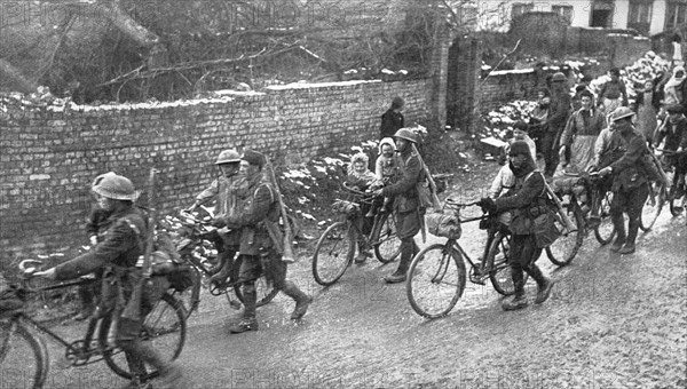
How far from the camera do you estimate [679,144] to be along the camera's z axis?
1270 centimetres

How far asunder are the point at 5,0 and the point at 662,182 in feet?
34.7

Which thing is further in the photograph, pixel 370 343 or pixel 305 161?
pixel 305 161

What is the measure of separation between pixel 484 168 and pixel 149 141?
7.88 metres

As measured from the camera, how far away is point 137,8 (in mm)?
14547

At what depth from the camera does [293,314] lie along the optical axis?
8.31 m

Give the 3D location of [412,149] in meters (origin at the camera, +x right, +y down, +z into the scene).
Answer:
(0.80, -0.52, 9.46)

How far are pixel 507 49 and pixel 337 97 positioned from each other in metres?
11.5

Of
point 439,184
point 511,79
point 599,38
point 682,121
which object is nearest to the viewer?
point 439,184

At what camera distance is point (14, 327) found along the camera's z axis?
6.07m

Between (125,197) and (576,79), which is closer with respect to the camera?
(125,197)

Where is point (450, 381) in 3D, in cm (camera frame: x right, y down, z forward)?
(91, 159, 696)

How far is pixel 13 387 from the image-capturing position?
6473mm

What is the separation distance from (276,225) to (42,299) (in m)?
2.54

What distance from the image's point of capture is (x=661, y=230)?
39.4ft

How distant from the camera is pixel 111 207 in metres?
6.43

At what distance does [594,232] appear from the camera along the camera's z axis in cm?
1124

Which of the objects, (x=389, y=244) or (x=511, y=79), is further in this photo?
(x=511, y=79)

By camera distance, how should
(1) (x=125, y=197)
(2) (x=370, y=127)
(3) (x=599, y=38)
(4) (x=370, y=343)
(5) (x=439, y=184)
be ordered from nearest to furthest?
(1) (x=125, y=197) → (4) (x=370, y=343) → (5) (x=439, y=184) → (2) (x=370, y=127) → (3) (x=599, y=38)

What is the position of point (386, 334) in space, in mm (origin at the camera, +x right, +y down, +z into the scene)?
(420, 1373, 8008)

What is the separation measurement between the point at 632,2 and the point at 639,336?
3435cm

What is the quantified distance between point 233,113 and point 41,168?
127 inches

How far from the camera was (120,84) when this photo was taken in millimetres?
14055
